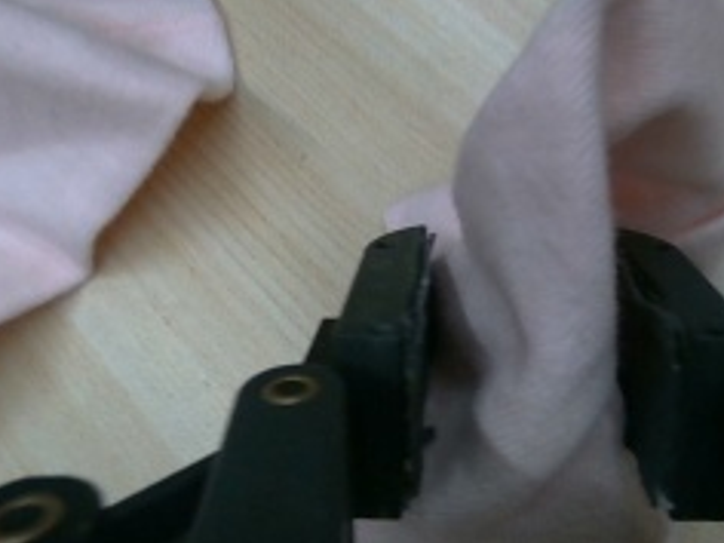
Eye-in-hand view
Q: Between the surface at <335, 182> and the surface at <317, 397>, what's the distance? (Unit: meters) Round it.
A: 0.07 meters
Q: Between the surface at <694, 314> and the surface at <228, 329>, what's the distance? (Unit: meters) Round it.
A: 0.09 meters
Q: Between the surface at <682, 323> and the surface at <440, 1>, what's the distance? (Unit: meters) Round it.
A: 0.10 meters
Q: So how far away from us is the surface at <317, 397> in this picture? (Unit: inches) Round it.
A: 3 inches
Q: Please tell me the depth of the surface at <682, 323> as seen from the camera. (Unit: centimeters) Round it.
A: 7 centimeters
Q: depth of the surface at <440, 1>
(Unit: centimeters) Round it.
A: 14 centimeters
